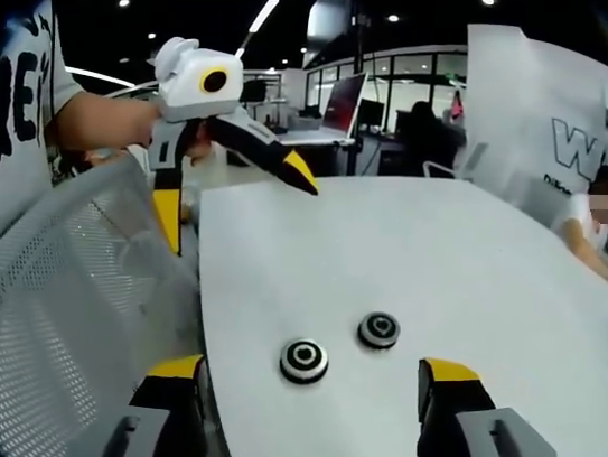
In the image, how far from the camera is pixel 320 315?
0.819ft

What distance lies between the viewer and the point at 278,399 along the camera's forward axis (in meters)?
0.161

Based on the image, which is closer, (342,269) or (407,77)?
(342,269)

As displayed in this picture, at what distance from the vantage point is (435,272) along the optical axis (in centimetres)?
32.8

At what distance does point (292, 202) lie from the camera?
53.0cm

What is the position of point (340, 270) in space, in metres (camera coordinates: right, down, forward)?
(0.051, 0.058, 0.324)

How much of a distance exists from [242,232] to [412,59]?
12.741ft

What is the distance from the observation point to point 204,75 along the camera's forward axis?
0.158 m

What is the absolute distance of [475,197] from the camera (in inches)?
29.10

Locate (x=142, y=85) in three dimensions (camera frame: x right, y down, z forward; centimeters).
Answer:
(-310.2, -279.6, 315.2)

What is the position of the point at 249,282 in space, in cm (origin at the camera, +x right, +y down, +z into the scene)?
(-7.0, 6.8, 28.9)

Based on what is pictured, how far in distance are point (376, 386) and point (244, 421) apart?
12.0cm

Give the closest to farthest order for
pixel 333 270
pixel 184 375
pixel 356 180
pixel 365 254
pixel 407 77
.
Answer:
pixel 184 375, pixel 333 270, pixel 365 254, pixel 356 180, pixel 407 77

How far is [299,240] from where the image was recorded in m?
0.388

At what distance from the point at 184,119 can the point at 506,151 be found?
8.152 ft

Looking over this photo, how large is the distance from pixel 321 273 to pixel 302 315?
0.261 feet

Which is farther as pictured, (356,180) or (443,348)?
(356,180)

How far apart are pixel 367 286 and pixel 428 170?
5.379ft

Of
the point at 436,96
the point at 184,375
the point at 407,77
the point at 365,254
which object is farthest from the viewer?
the point at 407,77

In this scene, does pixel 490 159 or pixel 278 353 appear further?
pixel 490 159

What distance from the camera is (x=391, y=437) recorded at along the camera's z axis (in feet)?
0.413

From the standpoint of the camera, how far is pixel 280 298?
27.0 centimetres

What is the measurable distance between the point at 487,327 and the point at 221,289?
1.161ft
